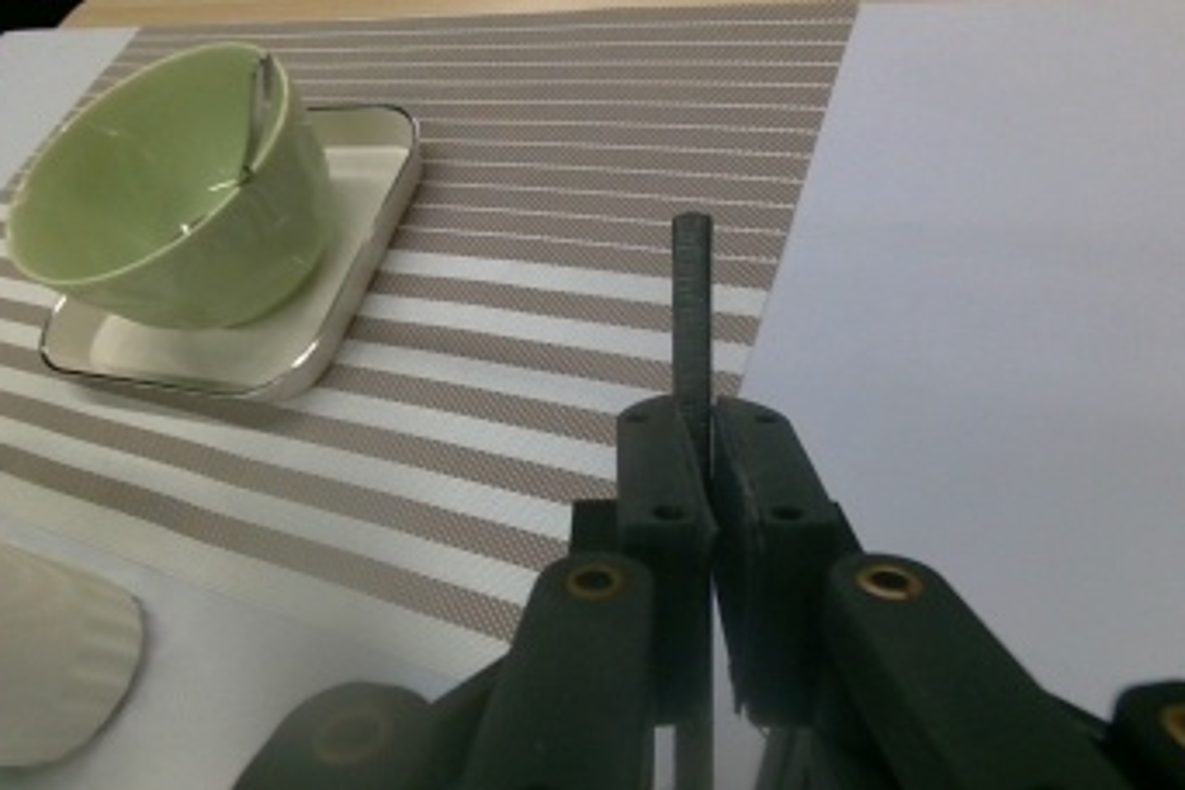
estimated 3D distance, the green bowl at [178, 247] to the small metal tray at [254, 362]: 6.6 cm
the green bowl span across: 11.1 cm
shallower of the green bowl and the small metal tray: the green bowl
